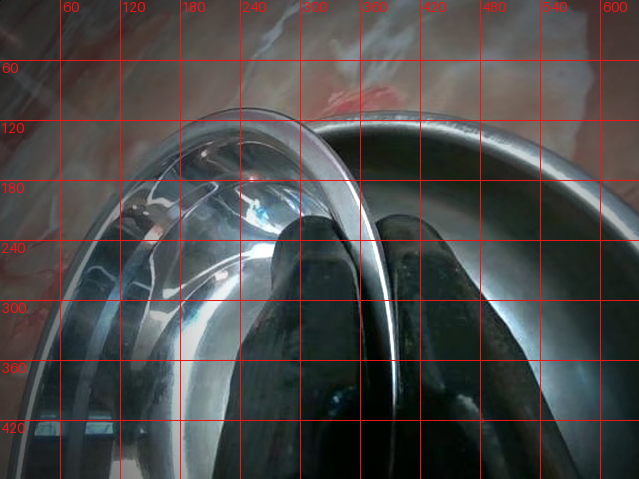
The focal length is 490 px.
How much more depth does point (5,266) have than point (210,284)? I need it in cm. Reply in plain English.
Compared with point (210,284), point (5,266) is farther from the lens by 11.8 centimetres.
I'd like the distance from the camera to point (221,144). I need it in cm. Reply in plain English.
Relative to the camera, point (221,144) sits at a depth of 13.6 centimetres.
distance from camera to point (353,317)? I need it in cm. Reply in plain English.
From the lens, point (353,317) is about 6.4 centimetres away.
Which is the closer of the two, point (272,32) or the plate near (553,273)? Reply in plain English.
Point (272,32) and the plate near (553,273) differ in depth, and the closer of them is the plate near (553,273).
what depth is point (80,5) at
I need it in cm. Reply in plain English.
The distance between the lens and point (80,5) is 43.5 centimetres.
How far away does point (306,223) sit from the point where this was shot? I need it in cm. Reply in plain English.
Point (306,223) appears at a camera distance of 8.7 centimetres.
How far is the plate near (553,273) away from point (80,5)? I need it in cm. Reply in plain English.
A straight line from the plate near (553,273) to point (80,5) would be 47.6 centimetres long.
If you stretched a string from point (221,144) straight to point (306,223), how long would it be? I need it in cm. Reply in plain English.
Point (221,144) and point (306,223) sit about 6.1 centimetres from each other.
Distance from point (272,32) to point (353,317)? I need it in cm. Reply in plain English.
Going straight from point (353,317) to point (272,32) covers 22.7 centimetres.
